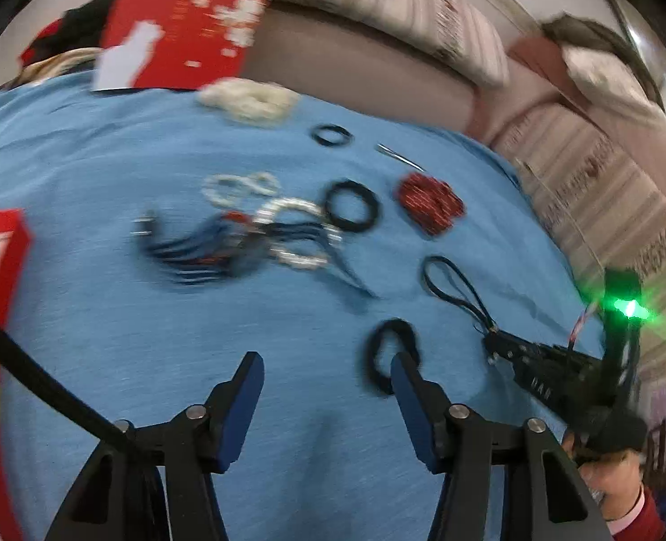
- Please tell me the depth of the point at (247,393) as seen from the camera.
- About 8.4 centimetres from the camera.
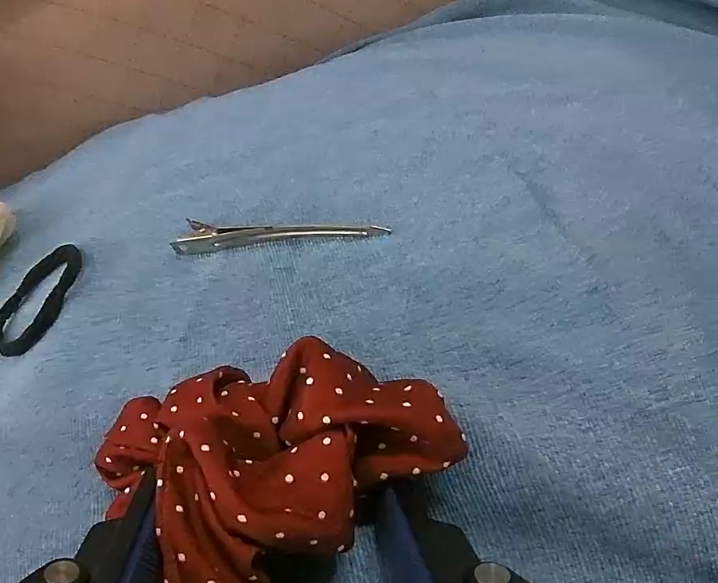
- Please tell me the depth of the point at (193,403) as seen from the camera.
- About 10.6 centimetres from the camera.
